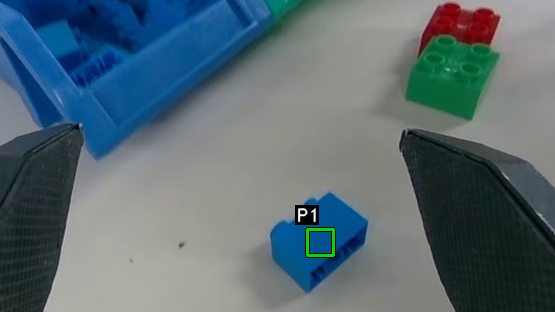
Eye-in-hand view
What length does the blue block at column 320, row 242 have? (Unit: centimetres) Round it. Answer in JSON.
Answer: {"result_cm": 3}
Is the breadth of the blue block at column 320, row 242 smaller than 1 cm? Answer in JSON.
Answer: {"result": false}
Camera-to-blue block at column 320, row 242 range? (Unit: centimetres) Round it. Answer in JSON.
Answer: {"result_cm": 17}
